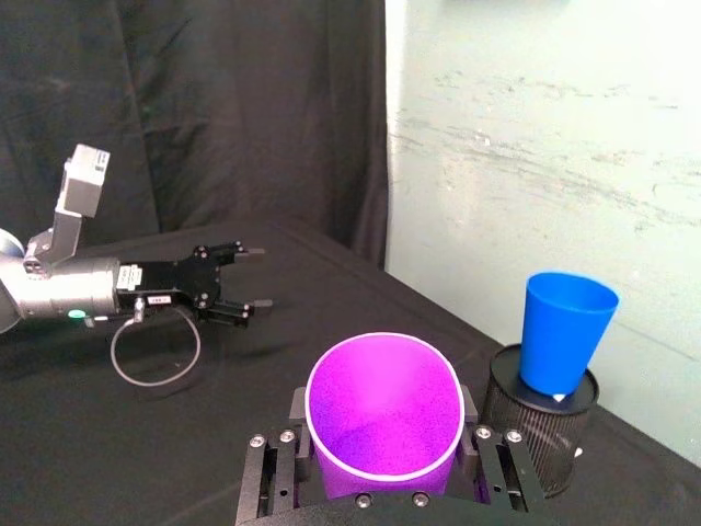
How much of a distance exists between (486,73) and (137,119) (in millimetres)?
626

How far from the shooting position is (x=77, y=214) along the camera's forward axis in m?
0.340

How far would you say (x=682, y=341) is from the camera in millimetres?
604

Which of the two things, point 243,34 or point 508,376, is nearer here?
point 508,376

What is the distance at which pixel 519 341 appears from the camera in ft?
2.800

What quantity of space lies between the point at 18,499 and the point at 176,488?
0.409ft

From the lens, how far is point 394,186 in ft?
3.536

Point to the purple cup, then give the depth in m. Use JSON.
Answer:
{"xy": [383, 421], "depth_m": 0.173}

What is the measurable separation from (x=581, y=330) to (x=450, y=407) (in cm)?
18.9

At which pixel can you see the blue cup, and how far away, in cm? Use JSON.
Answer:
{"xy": [564, 332], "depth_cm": 29.9}

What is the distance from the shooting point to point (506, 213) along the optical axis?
0.812 metres

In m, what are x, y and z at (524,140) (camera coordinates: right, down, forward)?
(0.302, -0.213, 0.743)

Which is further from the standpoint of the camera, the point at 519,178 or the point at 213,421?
the point at 519,178

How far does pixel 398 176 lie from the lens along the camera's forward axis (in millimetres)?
1058

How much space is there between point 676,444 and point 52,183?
3.519 feet

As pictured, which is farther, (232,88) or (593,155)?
(232,88)

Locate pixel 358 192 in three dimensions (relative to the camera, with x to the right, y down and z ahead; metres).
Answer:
(0.022, -0.173, 1.045)

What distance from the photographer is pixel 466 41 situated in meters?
0.799

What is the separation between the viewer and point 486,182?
83.3cm
